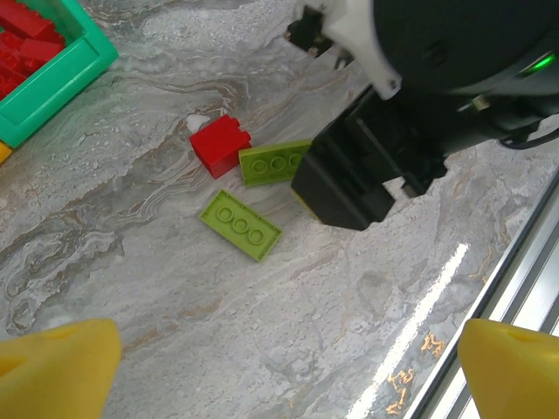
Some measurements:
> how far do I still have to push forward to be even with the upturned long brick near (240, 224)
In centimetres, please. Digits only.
18.3
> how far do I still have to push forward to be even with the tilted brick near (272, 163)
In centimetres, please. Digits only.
21.1
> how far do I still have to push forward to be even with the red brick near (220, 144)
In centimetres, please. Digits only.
20.7
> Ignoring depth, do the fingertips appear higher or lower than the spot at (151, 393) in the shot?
higher
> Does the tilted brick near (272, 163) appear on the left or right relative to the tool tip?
left
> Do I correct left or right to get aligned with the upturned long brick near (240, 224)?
left
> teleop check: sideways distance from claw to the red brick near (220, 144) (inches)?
left by 2.2
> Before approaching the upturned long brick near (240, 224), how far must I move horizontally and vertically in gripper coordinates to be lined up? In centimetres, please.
left by 3.9 and down by 6.2
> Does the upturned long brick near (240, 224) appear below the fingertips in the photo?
no
